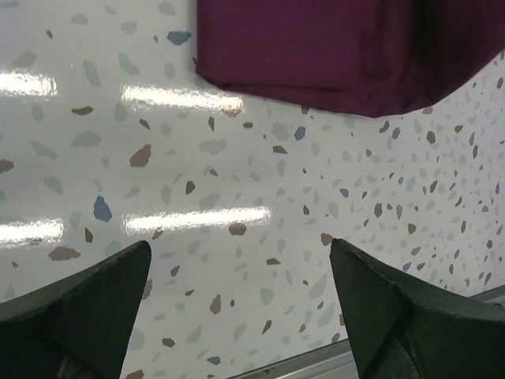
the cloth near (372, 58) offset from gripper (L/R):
Right 129 mm
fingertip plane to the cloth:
233 mm
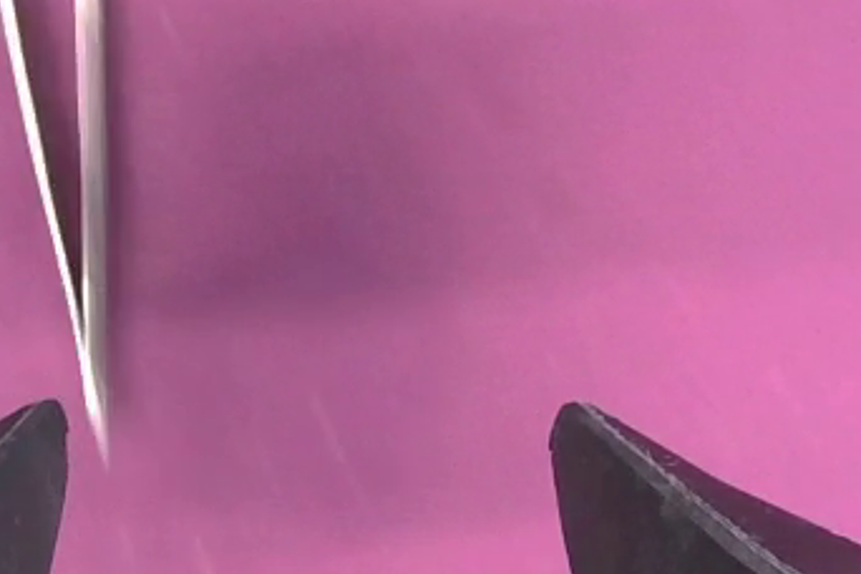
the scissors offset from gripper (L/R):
Left 39 mm
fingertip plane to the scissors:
31 mm
